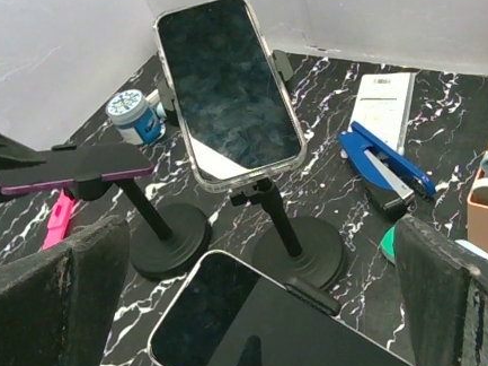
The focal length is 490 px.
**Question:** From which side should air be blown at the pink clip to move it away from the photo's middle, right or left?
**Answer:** right

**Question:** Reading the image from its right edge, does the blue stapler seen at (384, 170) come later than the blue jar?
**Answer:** no

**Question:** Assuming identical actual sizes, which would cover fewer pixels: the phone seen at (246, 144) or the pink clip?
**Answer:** the pink clip

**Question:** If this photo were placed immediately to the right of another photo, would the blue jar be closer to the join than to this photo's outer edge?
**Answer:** yes

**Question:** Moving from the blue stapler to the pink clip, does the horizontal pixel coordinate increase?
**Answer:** no

